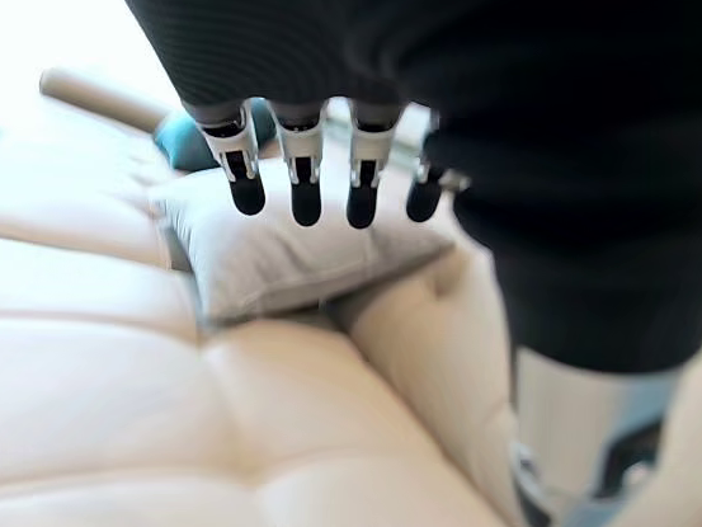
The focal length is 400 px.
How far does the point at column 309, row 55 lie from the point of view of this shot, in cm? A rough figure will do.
8 centimeters
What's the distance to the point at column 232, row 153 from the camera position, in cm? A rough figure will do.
14 centimeters
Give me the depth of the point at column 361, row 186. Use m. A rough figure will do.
0.17 meters
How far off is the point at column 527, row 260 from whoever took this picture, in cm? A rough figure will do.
7 centimeters
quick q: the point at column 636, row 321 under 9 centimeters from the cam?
Yes
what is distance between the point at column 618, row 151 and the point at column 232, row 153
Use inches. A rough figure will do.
5 inches
